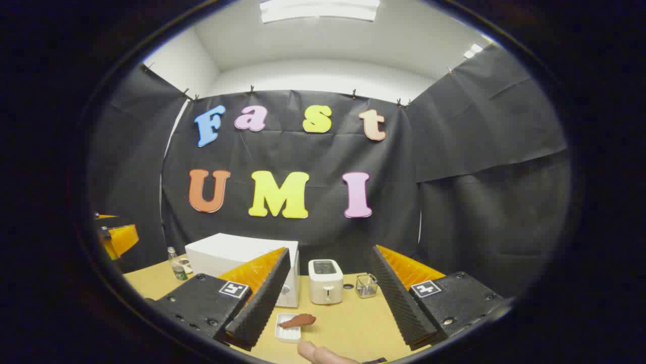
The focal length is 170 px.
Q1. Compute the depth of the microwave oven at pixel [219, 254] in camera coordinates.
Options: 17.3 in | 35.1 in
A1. 17.3 in

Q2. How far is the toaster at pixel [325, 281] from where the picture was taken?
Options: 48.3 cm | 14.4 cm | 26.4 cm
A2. 48.3 cm

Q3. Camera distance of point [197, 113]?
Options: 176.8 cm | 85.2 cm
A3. 85.2 cm

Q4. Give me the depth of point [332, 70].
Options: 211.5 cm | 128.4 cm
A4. 128.4 cm

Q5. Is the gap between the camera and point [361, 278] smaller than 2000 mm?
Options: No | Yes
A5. Yes

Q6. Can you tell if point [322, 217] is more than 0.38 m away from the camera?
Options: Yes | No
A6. Yes

